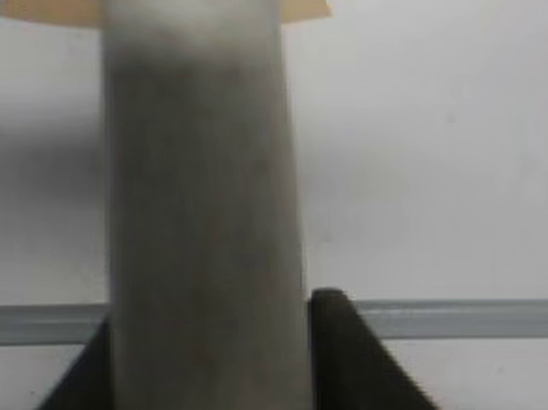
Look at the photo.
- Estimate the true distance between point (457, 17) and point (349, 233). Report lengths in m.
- 0.046 metres
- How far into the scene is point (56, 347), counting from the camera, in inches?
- 7.5 inches
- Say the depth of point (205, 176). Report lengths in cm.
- 8.6 centimetres
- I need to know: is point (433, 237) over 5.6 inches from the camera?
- yes
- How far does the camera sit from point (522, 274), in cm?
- 18.4 centimetres
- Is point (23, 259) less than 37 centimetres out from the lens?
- yes
